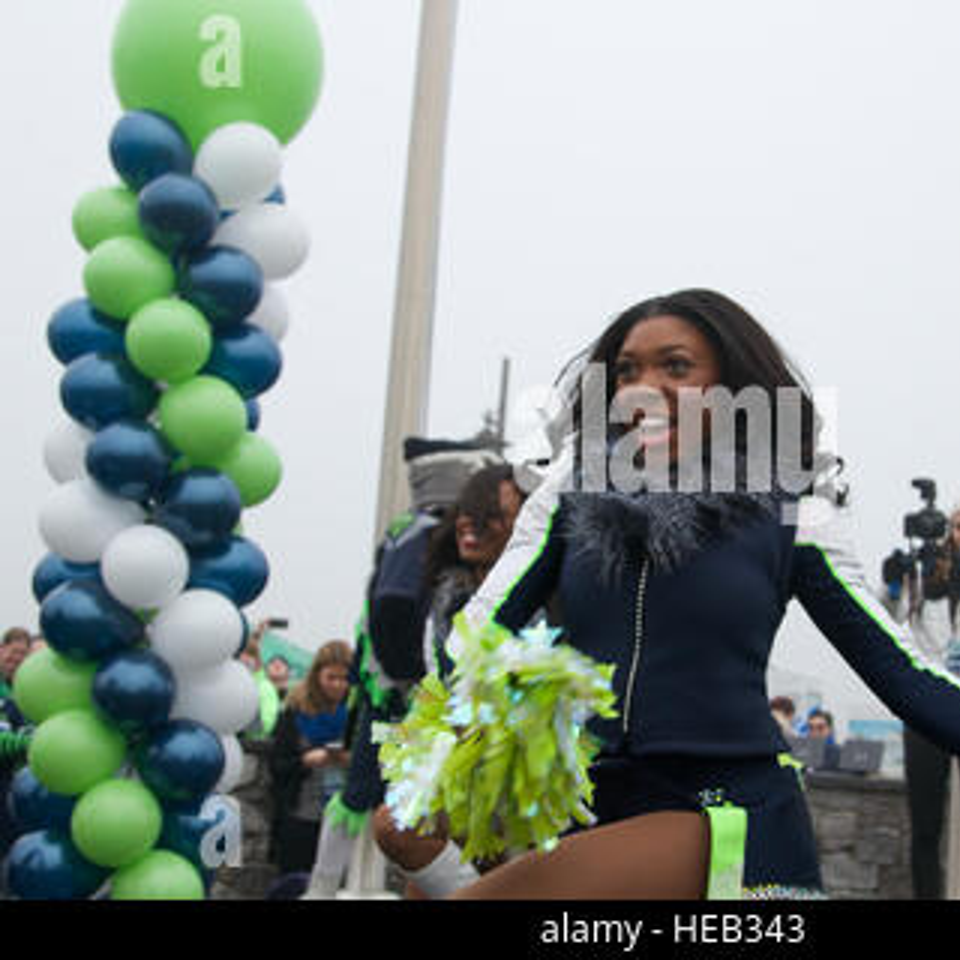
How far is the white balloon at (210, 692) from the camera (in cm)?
458.6
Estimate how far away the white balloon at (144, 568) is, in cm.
442.2
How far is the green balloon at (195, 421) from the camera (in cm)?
451.6
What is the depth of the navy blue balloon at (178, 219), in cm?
456.2
